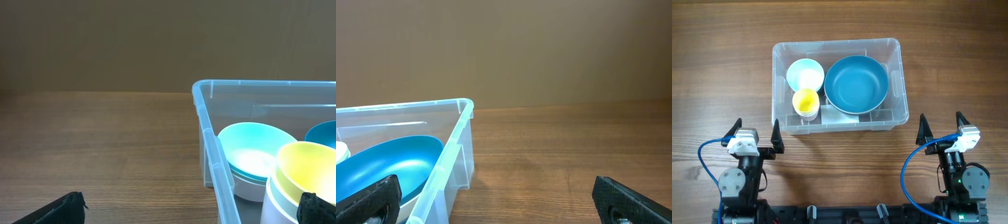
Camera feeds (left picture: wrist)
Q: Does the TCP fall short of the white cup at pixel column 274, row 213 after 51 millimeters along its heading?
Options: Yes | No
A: Yes
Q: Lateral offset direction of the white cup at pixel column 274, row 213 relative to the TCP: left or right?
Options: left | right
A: right
